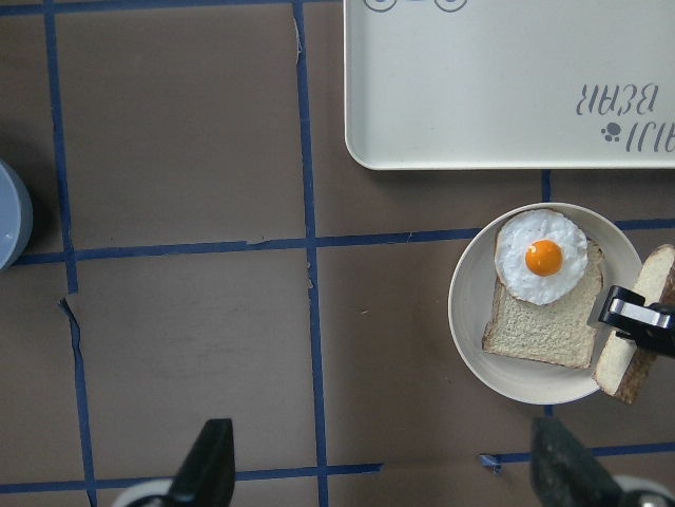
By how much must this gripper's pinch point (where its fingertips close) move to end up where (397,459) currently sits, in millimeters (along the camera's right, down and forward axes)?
(46, 159, 352)

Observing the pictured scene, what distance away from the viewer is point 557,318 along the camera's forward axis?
19.17 inches

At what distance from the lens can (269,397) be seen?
19.87 inches

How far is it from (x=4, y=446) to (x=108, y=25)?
0.440 metres

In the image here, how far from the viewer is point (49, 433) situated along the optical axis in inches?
19.79

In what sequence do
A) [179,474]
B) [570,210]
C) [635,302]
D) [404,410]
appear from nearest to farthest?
[179,474], [635,302], [570,210], [404,410]

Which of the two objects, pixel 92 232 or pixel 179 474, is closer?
pixel 179 474

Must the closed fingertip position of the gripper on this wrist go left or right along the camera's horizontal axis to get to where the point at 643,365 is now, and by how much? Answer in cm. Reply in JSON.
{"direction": "right", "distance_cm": 21.0}

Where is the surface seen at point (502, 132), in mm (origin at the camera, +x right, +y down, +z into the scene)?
(160, -120, 488)

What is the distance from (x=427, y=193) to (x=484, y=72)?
132 millimetres

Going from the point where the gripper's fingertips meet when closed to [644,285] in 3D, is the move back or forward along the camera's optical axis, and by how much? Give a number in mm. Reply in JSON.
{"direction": "forward", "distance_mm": 210}

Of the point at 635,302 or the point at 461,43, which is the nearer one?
the point at 635,302

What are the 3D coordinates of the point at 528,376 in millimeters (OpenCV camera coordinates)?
(192, 127, 501)

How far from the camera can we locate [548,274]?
467mm

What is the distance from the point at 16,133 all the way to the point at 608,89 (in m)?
0.590

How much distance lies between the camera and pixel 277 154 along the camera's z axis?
1.595ft

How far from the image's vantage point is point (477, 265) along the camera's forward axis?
0.491m

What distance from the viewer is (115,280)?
49.2 cm

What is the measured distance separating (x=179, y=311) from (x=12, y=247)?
160 millimetres

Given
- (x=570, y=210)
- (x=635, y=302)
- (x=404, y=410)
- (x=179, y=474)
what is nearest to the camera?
(x=179, y=474)

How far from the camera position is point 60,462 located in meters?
0.505

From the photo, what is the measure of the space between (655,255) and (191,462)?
38.0 cm

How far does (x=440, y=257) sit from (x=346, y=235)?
0.098 meters

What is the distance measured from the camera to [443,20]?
0.479m

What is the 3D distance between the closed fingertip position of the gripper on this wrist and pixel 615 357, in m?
0.283

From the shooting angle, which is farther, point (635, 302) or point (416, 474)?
point (416, 474)

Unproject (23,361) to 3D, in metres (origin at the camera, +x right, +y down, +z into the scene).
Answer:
(-0.325, 0.111, 0.496)
